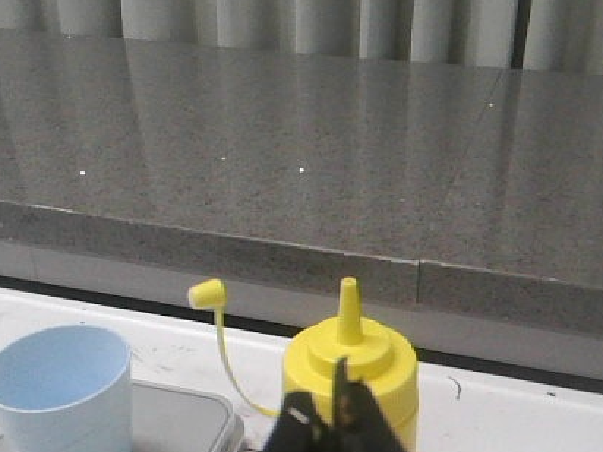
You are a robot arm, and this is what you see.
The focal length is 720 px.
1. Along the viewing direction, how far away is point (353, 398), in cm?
Looks like 10.7 cm.
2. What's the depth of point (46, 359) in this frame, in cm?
41.5 cm from the camera.
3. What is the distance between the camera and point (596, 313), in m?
Depth: 0.514 m.
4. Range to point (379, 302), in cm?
Looks like 58.1 cm.
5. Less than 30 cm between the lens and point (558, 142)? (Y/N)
N
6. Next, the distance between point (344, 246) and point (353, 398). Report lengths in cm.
Best guess: 46.3 cm.
